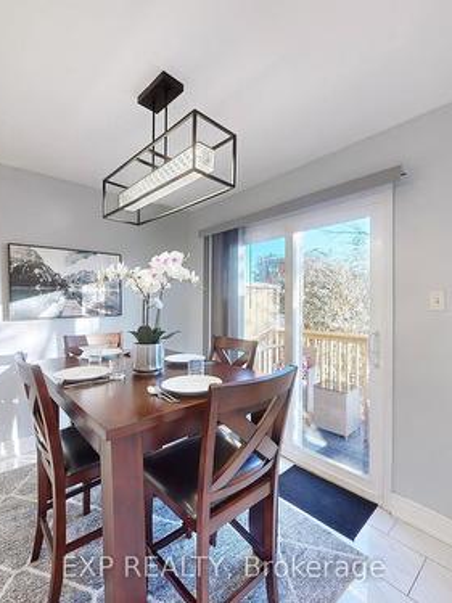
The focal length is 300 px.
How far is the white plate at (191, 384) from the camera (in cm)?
133.4
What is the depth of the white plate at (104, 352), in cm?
195.5
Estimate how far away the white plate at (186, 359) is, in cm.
189.7
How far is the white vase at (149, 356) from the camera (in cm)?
161.6
